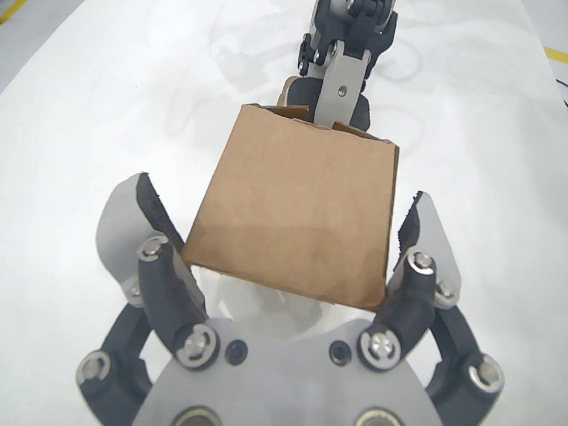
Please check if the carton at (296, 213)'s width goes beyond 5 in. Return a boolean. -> False
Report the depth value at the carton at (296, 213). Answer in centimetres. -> 10.6 cm
